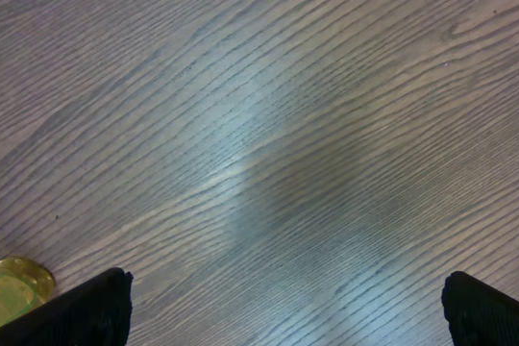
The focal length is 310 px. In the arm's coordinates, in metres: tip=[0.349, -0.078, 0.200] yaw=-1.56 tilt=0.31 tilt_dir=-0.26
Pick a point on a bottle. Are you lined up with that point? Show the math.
Bottle: pixel (21, 279)
Going straight down, the gripper lands at: (277, 180)
Offset right in the picture ≈ -0.225 m
Offset up in the picture ≈ -0.084 m
Picture right, in the arm's axes = (cos(yaw), sin(yaw)) = (cos(-1.56), sin(-1.56)) = (0.011, -1.000)
Picture up, in the arm's axes = (-sin(yaw), cos(yaw)) = (1.000, 0.011)
Move = offset right · picture right + offset up · picture up = -0.225 · (0.011, -1.000) + (-0.084) · (1.000, 0.011) = (-0.086, 0.224) m
Goal = tip + move = (0.349, -0.078) + (-0.086, 0.224) = (0.263, 0.146) m
Distance to move = √((-0.086)² + 0.224²) = 0.240 m
Lined up (within 0.02 m)? 0.240 ≥ 0.02, so no
